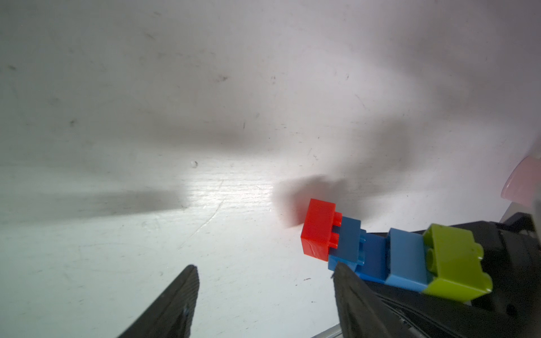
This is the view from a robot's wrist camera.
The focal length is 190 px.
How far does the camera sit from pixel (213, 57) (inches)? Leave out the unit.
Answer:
3.6
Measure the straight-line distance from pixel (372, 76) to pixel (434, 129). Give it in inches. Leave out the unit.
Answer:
4.5
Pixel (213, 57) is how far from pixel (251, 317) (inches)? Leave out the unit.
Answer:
8.3
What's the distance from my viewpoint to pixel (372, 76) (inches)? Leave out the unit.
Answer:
5.3
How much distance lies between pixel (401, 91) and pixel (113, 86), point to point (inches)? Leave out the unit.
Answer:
7.5
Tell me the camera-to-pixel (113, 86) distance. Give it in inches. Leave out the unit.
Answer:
3.2
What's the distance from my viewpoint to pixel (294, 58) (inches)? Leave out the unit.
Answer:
4.2
